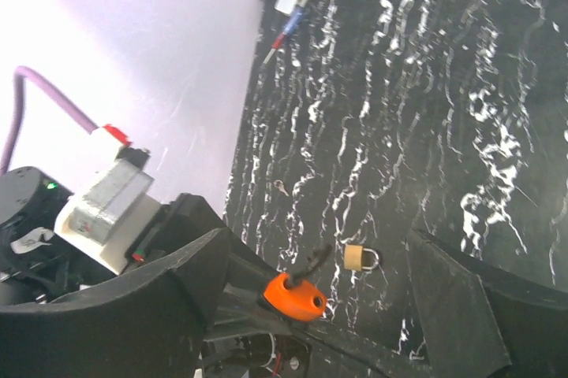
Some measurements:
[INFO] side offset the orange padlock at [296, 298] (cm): left: 1.7
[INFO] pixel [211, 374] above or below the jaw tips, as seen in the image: below
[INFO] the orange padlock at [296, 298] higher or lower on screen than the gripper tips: lower
